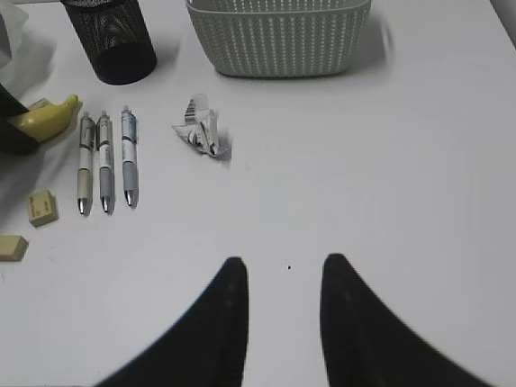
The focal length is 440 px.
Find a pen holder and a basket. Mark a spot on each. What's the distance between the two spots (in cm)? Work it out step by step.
Pen holder: at (109, 26), depth ≈ 48.7 cm
Basket: at (250, 38), depth ≈ 47.1 cm
Difference across the image ≈ 15.7 cm
Depth difference = 48.7 - 47.1 = 1.6 cm
Distance = sqrt(difference across the image^2 + depth difference^2) = sqrt(15.7^2 + 1.6^2) = 15.8 cm
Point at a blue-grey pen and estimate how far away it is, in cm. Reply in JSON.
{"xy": [129, 121], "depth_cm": 48.7}
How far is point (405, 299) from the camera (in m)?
0.347
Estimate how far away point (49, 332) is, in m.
0.347
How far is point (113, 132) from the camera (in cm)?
48.2
